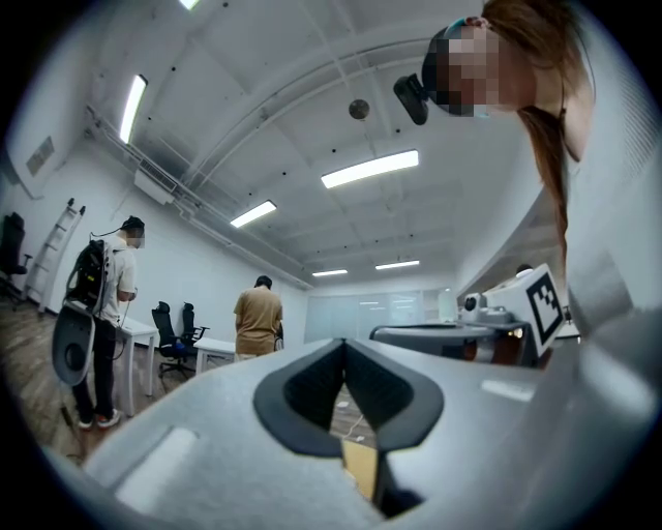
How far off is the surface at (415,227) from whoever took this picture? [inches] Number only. 142.5
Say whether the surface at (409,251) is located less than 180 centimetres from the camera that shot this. no
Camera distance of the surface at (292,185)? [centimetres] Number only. 266.6
